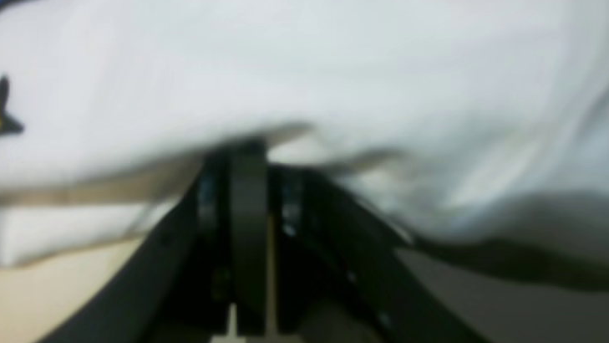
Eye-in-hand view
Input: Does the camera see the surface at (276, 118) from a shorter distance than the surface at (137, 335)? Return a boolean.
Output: False
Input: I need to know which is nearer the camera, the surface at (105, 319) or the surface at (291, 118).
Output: The surface at (105, 319).
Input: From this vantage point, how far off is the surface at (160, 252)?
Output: Approx. 79 millimeters.
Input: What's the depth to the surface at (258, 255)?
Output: Approx. 95 millimeters.
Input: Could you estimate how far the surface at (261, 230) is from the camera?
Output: Approx. 95 millimeters.
